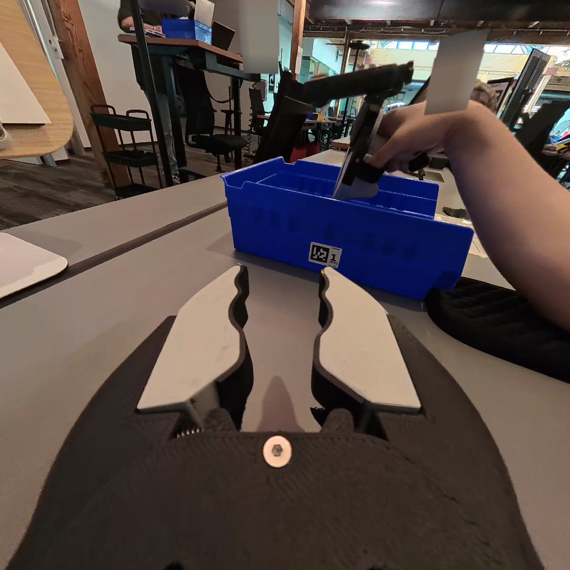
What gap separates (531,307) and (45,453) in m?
0.45

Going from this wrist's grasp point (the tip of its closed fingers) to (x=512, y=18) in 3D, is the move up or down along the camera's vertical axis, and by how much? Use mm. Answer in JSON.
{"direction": "up", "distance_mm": 4356}

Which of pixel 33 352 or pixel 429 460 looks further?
pixel 33 352

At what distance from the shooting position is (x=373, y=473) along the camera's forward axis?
0.05 m

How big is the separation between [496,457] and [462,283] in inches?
12.54

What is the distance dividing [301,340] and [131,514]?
19.4cm

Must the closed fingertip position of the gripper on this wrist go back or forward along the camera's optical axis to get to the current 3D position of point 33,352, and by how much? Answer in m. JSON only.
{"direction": "forward", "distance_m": 0.047}

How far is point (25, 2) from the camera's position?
2.69 m

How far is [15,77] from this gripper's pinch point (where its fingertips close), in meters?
0.29

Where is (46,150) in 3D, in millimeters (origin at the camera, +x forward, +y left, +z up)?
(223, 223, 126)

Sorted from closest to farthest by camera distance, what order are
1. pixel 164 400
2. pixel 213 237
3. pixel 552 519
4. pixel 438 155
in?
pixel 164 400 → pixel 552 519 → pixel 213 237 → pixel 438 155

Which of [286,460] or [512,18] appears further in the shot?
[512,18]

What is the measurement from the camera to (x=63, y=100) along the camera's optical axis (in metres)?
0.23

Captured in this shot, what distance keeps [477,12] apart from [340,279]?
22.137 feet

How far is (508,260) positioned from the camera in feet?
0.88

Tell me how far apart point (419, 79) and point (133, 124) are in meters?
5.72

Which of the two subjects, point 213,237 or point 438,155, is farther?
point 438,155

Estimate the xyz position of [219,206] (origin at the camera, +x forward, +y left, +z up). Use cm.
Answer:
(49.8, 13.6, 16.4)

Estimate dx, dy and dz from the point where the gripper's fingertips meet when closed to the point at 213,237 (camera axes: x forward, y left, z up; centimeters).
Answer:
(23.8, 11.4, 6.7)

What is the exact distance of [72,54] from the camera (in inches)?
75.56

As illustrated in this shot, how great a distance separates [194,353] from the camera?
0.252ft

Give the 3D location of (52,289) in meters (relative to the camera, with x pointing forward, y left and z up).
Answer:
(0.251, 0.245, -0.004)

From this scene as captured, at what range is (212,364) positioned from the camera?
0.07 meters

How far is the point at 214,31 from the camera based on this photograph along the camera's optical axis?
2.01m

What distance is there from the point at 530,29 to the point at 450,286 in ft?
24.84

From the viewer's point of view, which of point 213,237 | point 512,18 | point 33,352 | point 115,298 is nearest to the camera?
point 33,352

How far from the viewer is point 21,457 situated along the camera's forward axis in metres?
0.14
